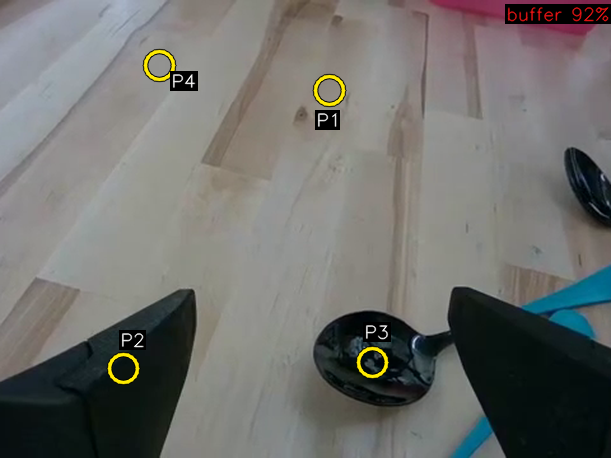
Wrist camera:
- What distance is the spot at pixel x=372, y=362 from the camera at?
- 15.6 cm.
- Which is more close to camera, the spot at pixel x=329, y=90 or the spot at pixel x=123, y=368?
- The spot at pixel x=123, y=368.
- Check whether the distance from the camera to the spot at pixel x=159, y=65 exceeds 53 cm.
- No.
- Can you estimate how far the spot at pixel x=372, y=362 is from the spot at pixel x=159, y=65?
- 25.6 cm.
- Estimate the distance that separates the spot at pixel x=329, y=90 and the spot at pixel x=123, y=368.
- 27.1 cm.
